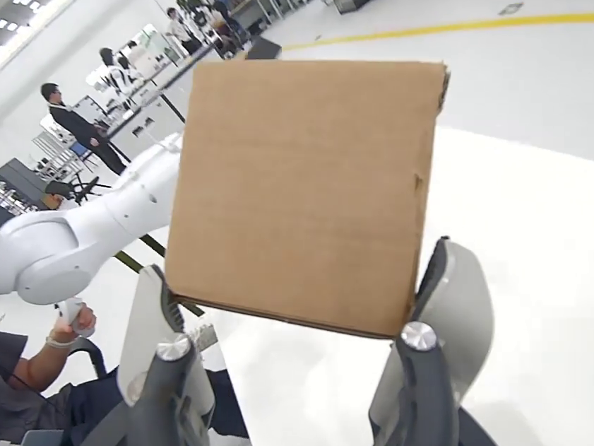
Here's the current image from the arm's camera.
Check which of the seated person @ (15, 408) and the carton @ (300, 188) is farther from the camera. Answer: The seated person is deeper.
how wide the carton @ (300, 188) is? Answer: I'd estimate 77 mm.
